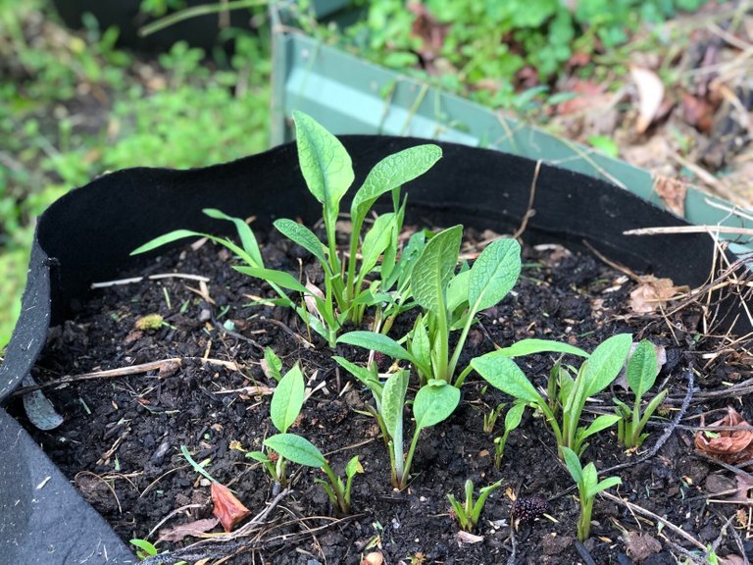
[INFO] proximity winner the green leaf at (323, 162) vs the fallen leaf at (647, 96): The green leaf.
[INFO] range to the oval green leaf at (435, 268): 686 millimetres.
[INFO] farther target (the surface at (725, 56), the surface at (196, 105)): The surface at (196, 105).
